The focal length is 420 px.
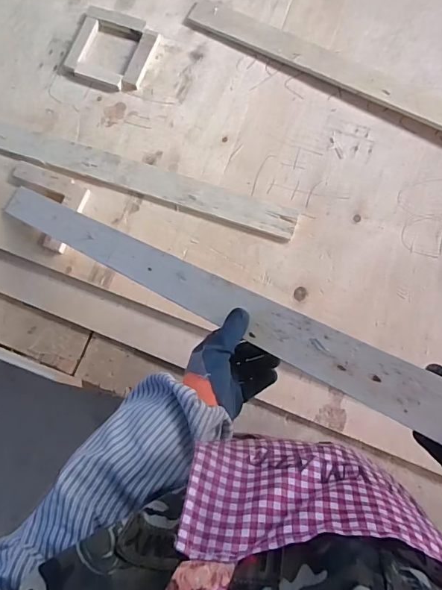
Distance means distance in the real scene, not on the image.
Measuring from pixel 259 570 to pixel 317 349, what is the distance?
0.22m

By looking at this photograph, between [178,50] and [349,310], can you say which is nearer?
[349,310]

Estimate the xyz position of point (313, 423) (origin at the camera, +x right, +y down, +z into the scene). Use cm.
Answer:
(14.2, 19.6, 66.5)

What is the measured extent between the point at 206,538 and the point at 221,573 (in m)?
0.02

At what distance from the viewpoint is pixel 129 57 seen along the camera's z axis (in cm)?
75.5

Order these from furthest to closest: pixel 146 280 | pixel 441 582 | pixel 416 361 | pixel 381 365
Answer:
pixel 416 361
pixel 146 280
pixel 381 365
pixel 441 582

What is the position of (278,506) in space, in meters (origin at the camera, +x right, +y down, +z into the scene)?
(0.035, 0.131, 0.269)

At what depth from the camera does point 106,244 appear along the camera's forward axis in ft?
1.92

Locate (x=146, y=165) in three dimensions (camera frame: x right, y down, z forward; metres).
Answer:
(-0.129, -0.225, 0.720)

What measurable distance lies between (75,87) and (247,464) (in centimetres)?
73.1

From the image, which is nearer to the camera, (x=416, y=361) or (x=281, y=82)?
(x=416, y=361)

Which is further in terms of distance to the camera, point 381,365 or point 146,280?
point 146,280

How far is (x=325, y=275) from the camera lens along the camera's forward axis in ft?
2.24

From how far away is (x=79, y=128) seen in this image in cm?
73.9

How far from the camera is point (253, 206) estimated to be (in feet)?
2.28

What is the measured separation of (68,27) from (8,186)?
0.33 meters

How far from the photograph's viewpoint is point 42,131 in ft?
2.42

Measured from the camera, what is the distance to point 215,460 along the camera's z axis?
30.0cm

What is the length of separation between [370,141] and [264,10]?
12.51 inches

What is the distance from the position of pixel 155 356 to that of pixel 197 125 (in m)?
0.41

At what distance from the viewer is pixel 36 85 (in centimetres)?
75.8

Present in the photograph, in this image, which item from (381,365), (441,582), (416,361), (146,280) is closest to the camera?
(441,582)

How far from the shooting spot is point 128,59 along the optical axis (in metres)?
0.75
